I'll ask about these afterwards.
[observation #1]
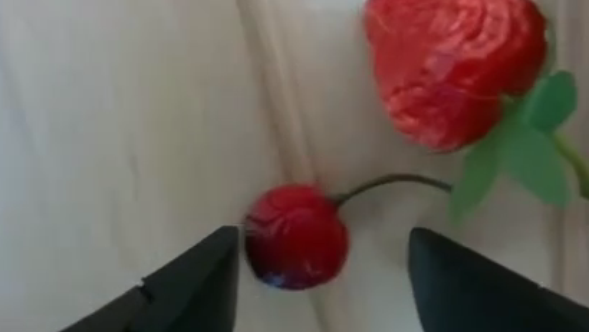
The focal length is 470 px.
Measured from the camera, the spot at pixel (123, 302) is 2.7 inches away.
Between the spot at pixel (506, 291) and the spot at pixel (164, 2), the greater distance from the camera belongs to the spot at pixel (164, 2).
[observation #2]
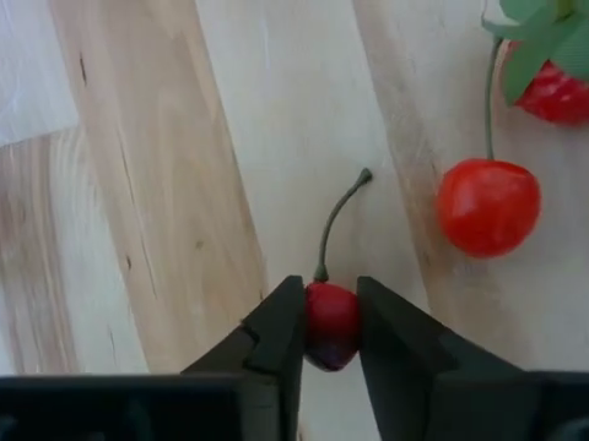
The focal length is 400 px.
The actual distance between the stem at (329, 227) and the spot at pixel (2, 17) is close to 4.7 inches.
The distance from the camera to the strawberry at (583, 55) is 3.3 inches.
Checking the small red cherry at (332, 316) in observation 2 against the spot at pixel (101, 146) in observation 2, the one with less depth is the small red cherry at (332, 316) in observation 2.
